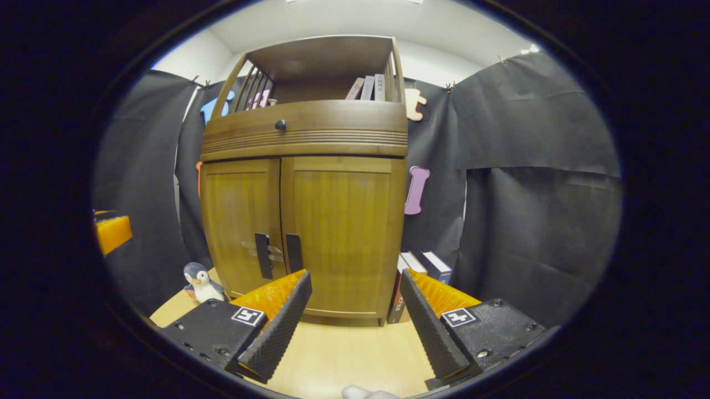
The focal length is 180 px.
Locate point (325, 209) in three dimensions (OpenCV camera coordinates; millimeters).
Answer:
(-67, 14, 381)

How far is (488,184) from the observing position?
2.367 feet

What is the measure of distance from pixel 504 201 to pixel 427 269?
524mm

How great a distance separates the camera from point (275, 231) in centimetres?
39.7

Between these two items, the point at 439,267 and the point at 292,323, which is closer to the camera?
the point at 292,323

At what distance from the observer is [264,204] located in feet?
1.261

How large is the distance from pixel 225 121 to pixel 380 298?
709mm

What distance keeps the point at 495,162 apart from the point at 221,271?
4.080 feet

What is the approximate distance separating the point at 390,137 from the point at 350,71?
0.589 metres

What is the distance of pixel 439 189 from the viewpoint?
97.1cm

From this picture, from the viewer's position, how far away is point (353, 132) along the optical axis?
35.3 cm

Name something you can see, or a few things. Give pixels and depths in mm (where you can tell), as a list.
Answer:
- shoe cabinet (302,183): 371 mm
- table (355,354)

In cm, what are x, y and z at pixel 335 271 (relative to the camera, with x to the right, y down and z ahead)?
(-5.0, 19.4, 41.1)

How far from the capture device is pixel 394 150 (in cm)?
36.0

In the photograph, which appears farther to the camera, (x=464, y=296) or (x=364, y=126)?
(x=364, y=126)

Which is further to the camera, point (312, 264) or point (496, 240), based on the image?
point (496, 240)

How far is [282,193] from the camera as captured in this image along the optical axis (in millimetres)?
376

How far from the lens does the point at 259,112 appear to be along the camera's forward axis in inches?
13.23
